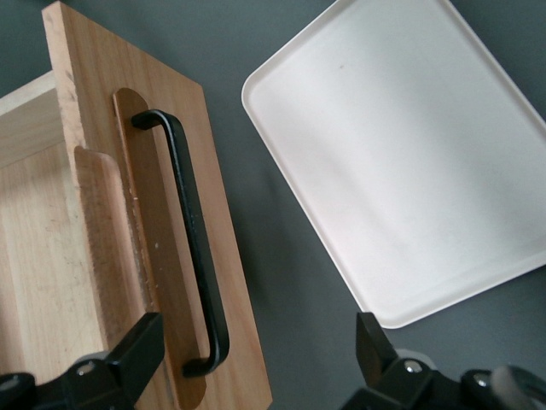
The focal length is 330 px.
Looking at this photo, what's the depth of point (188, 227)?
Point (188, 227) sits about 7.4 inches away.
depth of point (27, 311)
13.4 inches, roughly.
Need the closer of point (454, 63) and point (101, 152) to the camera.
Point (101, 152).
